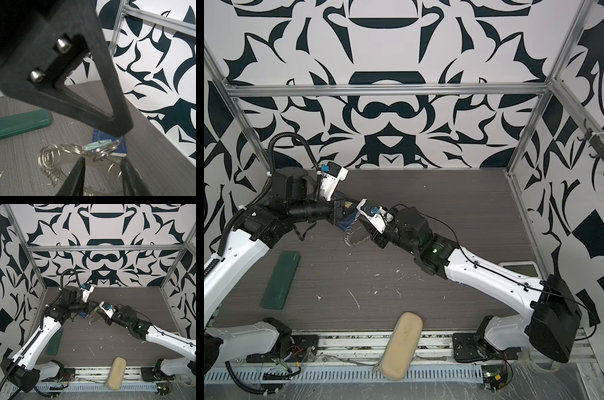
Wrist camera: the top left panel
Q: left or right of the jaws: the green case seen at [13, 126]
Answer in JSON.
A: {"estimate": "left"}
Q: Is the green case seen at [13, 126] still farther away than 50 cm along the line the tool tip is pointing? Answer in JSON.
A: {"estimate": false}
